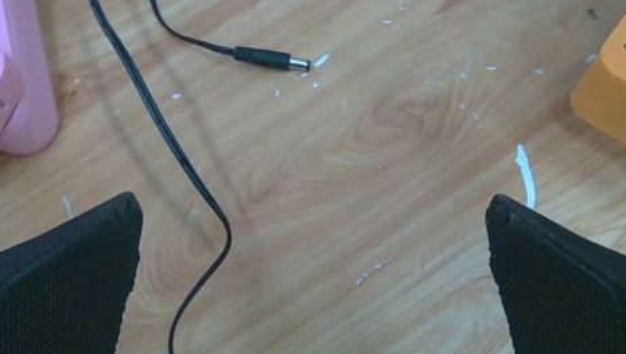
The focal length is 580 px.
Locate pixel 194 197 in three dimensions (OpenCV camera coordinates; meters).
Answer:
(-0.051, 0.008, 0.253)

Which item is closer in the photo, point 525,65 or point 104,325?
point 104,325

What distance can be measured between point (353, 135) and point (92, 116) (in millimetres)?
122

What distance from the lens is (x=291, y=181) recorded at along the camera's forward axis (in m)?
0.253

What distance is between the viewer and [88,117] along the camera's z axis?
0.885ft

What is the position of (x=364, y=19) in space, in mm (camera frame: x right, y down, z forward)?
(25, -77, 280)

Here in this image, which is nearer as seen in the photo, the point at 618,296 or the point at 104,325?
the point at 618,296

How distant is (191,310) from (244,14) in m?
0.143

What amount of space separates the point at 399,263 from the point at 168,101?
12.8 cm

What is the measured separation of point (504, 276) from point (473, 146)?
4.96 inches

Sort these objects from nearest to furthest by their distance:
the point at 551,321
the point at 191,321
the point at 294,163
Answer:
the point at 551,321 → the point at 191,321 → the point at 294,163

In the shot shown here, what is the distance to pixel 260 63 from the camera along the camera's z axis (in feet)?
0.886

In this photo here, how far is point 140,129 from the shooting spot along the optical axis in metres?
0.266

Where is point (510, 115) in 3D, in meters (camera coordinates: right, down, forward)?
(0.088, -0.028, 0.257)

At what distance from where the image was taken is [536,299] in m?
0.116

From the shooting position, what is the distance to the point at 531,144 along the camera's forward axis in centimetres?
25.2

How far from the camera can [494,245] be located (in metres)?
0.144

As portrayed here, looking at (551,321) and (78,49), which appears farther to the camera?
(78,49)

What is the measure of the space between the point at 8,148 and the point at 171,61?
0.082 m

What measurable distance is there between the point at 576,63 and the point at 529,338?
0.604 ft

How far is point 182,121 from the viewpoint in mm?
266

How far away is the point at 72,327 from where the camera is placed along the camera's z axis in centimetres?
11.1

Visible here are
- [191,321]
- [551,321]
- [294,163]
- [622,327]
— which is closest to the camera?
[622,327]
